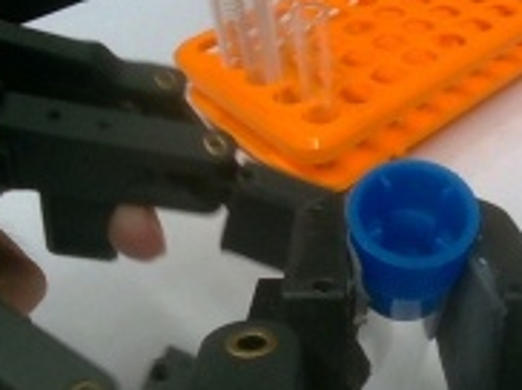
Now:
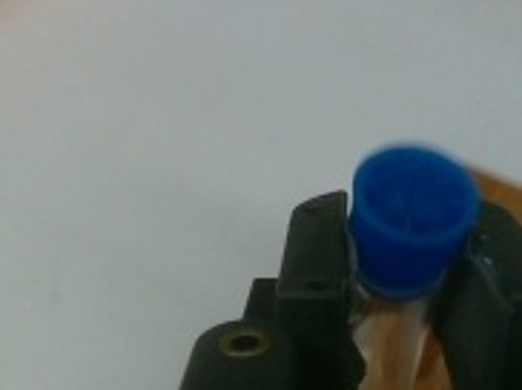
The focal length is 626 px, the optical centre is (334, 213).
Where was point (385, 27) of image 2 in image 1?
out of view
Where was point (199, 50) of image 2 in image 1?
out of view
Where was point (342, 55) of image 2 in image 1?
out of view
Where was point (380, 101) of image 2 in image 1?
out of view
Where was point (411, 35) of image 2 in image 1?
out of view
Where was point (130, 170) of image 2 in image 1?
out of view
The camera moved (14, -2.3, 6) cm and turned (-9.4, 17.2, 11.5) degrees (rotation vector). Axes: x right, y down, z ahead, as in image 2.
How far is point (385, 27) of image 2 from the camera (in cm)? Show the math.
Same point in image 1: out of view, so can't triangulate
Depth: about 29.1 cm
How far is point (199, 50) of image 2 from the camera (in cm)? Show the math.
Same point in image 1: out of view, so can't triangulate
Depth: about 27.8 cm
